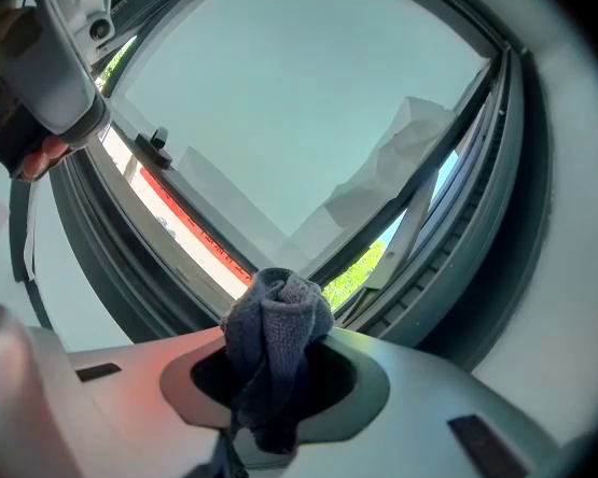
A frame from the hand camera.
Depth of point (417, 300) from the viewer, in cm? 8.8 centimeters
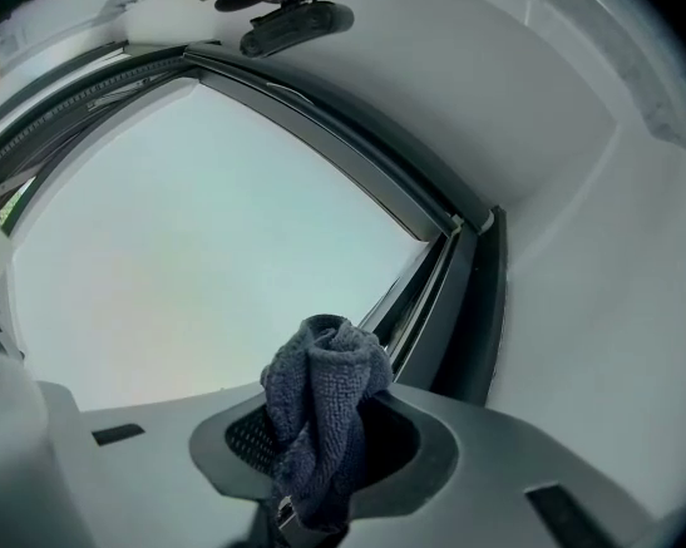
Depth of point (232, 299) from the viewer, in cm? 22.6 centimeters
